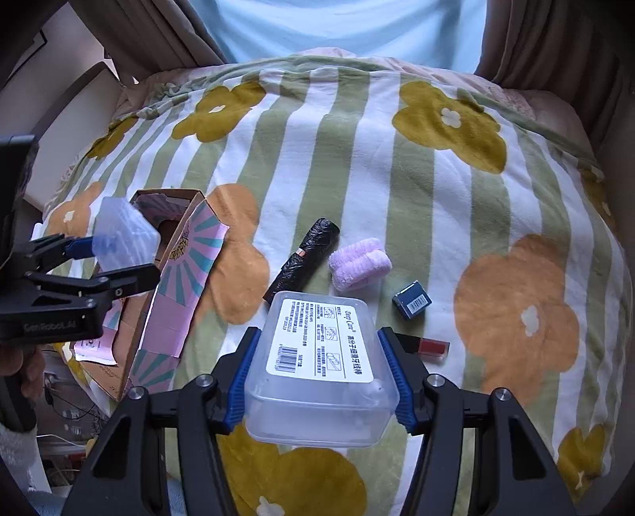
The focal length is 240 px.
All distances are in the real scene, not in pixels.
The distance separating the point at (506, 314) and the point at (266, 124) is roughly 550mm.
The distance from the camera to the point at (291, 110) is 435mm.
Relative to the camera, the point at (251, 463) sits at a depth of 234mm.
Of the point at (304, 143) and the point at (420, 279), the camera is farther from the point at (304, 143).
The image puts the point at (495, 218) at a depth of 303mm.
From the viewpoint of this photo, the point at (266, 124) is 425mm away.
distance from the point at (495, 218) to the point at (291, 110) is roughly 444mm
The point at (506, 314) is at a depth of 273mm.
